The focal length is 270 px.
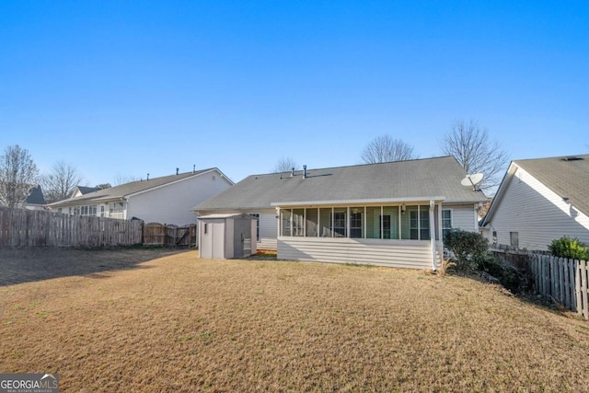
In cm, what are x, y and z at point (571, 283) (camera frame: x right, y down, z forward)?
(718, 225, 708)

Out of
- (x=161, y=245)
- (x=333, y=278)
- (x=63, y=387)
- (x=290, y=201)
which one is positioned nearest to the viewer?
(x=63, y=387)

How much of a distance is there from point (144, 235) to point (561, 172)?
75.4 ft

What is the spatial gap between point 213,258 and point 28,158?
93.5 feet

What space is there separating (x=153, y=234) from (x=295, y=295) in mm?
14546

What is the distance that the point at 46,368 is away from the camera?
10.8 ft

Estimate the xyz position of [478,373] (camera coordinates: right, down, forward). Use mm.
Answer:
(2301, 2214, 3418)

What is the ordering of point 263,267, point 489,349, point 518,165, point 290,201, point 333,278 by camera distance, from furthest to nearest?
point 518,165 → point 290,201 → point 263,267 → point 333,278 → point 489,349

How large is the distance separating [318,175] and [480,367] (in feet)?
46.5

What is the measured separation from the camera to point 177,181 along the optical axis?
68.1 feet

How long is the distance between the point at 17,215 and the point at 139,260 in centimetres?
544

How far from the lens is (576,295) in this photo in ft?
22.5

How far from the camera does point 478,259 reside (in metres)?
9.20

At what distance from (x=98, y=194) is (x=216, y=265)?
1964 centimetres

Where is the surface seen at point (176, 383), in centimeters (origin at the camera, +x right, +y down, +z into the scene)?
(-134, 212, 309)

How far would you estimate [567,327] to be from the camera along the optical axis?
5.23 metres

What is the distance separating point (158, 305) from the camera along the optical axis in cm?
541

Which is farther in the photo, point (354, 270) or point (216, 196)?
point (216, 196)

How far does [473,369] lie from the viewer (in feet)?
11.4

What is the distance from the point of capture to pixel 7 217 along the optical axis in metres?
11.2

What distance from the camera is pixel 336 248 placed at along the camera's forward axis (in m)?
11.0

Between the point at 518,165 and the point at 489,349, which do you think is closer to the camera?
the point at 489,349

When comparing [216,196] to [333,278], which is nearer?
[333,278]
